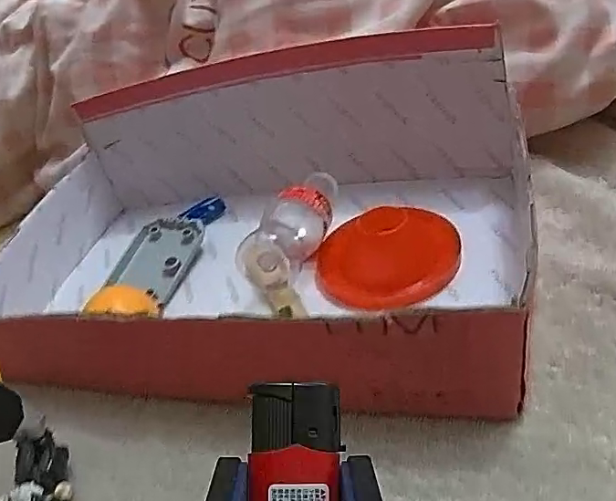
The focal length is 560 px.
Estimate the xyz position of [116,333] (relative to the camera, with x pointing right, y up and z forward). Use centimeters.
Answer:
(-7.7, -3.2, 21.5)

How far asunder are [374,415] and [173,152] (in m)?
0.231

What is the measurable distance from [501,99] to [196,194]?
0.208 m

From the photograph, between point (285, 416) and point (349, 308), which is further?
point (349, 308)

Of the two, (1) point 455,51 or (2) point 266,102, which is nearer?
(1) point 455,51

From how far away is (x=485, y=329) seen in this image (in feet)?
0.538

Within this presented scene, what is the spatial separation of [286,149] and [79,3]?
24.5 centimetres

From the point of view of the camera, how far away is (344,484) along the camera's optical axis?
10.7 centimetres

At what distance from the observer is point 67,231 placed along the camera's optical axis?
0.349 metres

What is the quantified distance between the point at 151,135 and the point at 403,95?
0.166 metres

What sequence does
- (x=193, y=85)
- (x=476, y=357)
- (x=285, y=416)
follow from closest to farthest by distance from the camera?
(x=285, y=416) < (x=476, y=357) < (x=193, y=85)

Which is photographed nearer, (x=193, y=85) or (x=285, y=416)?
(x=285, y=416)

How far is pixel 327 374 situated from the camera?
0.644ft

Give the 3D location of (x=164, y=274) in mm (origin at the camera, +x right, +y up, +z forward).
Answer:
(-79, -12, 303)

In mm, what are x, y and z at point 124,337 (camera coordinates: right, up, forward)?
(-74, -34, 215)

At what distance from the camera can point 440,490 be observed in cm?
17.3

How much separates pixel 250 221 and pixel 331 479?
0.783 feet

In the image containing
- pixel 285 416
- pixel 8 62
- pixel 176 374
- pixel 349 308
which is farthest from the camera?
pixel 8 62

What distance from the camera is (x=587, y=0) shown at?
0.271m

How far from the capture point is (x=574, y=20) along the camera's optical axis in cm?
27.4

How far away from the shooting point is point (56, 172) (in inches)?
17.30

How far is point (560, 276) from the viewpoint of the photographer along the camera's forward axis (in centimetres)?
23.4

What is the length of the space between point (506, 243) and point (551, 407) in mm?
96
